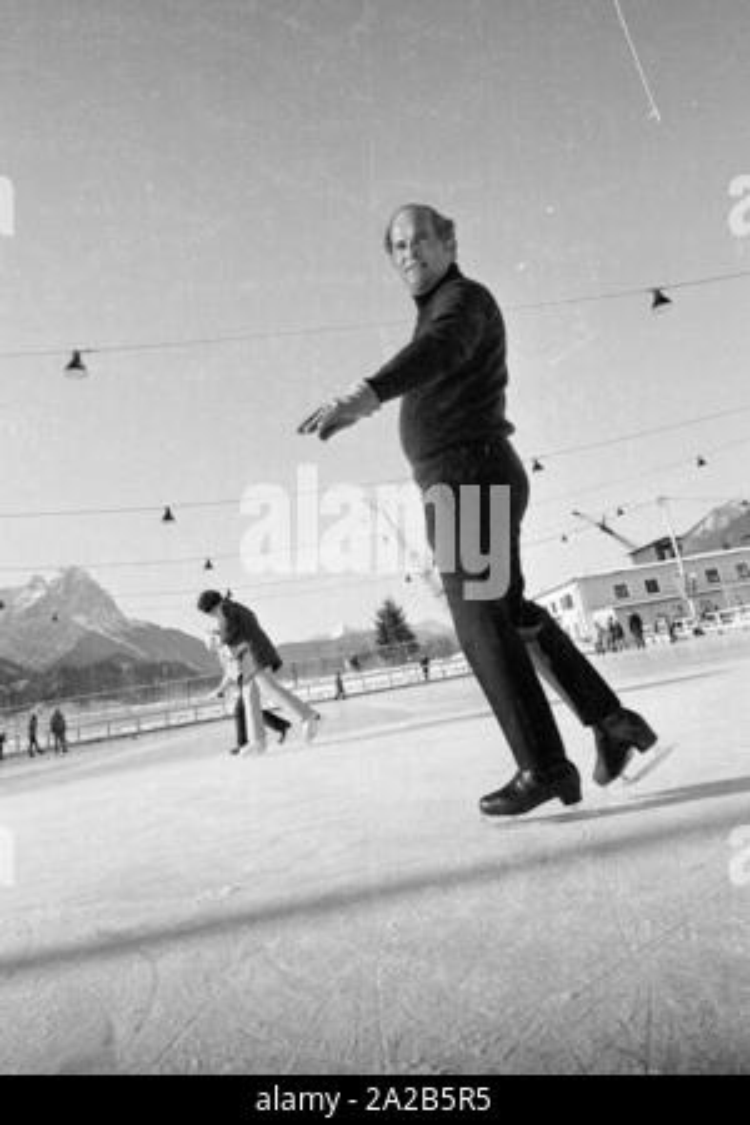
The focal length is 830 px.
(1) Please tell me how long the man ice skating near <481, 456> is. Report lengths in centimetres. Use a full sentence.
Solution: The length of the man ice skating near <481, 456> is about 181 cm.
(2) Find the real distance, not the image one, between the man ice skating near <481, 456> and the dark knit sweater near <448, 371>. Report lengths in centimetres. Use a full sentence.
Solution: Measured point to point, the man ice skating near <481, 456> and the dark knit sweater near <448, 371> are 29 cm apart.
